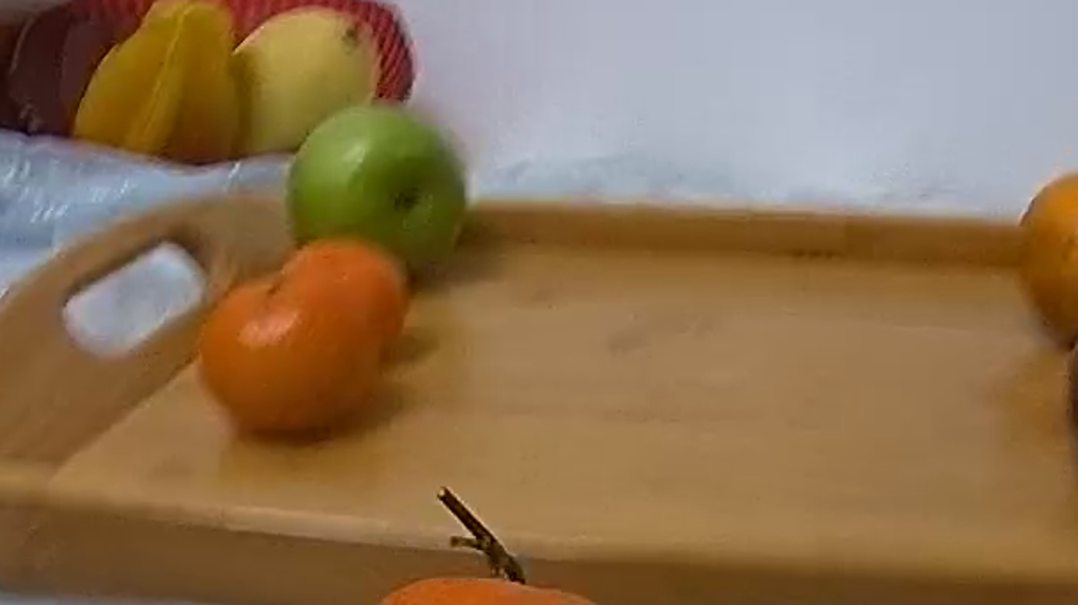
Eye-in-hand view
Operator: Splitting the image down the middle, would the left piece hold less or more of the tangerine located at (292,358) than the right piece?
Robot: more
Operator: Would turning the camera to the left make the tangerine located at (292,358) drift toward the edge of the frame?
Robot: no
